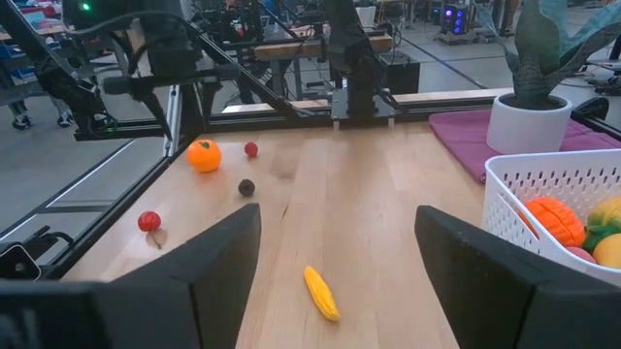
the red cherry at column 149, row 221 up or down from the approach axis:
down
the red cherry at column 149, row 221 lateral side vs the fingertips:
left
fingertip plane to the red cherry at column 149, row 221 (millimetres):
247
